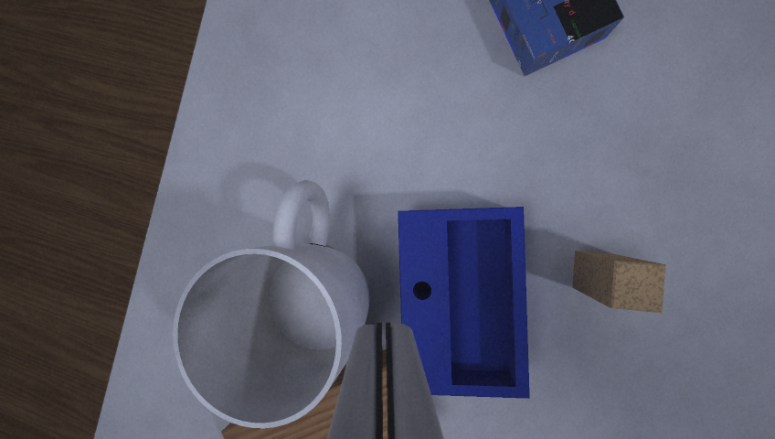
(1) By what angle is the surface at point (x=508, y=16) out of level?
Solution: About 89 deg
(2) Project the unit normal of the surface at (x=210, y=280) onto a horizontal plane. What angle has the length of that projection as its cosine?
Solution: About 0 deg
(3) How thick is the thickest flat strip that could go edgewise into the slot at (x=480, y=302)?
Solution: About 31 millimetres
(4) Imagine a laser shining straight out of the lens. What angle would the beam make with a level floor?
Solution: About 82 deg
